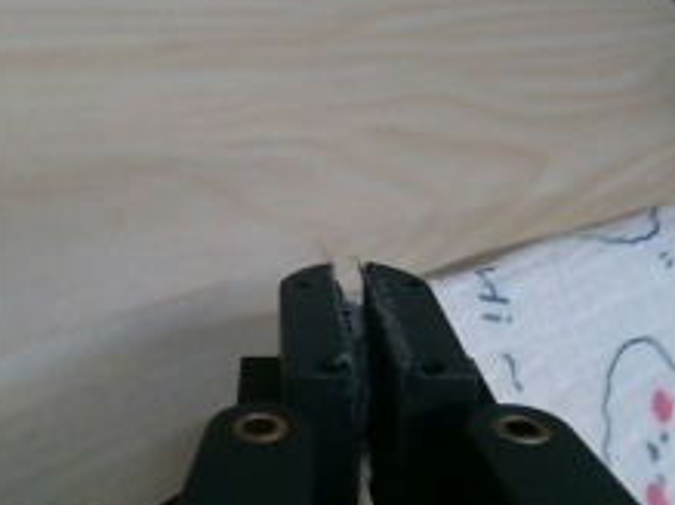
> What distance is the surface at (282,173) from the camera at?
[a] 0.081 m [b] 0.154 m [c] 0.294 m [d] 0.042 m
b
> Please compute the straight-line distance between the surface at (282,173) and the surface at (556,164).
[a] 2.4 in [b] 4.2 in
b
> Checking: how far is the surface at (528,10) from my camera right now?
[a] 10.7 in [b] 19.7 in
a
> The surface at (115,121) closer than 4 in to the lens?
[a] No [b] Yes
a
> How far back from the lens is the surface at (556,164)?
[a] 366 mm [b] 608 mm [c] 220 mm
c
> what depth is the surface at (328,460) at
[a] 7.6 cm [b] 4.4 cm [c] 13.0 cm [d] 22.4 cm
a
